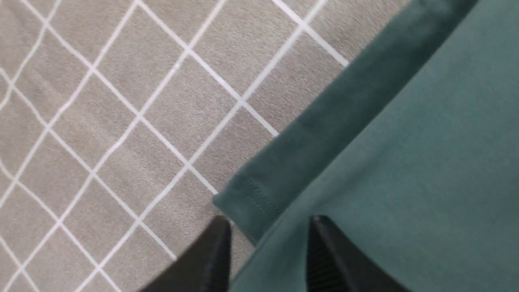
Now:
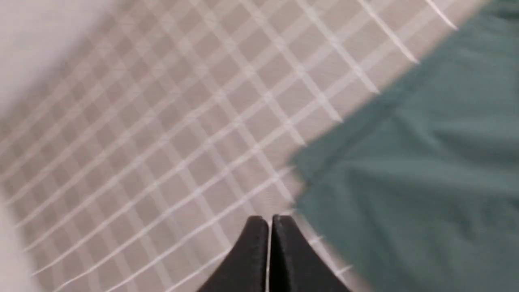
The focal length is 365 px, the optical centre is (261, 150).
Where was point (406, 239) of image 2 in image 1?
out of view
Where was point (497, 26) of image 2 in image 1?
out of view
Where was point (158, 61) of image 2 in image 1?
out of view
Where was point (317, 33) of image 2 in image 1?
out of view
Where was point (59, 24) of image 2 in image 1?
out of view
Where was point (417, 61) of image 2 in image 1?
out of view
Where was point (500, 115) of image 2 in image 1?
out of view
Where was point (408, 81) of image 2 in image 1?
out of view
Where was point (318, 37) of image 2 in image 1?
out of view
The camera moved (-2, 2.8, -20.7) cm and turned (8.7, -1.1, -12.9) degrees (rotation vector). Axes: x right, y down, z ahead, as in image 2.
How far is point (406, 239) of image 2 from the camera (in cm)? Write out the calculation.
Same point in image 1: out of view, so can't triangulate
Depth by eye ≈ 34.4 cm
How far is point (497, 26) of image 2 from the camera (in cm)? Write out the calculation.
Same point in image 1: out of view, so can't triangulate
Depth by eye ≈ 31.2 cm
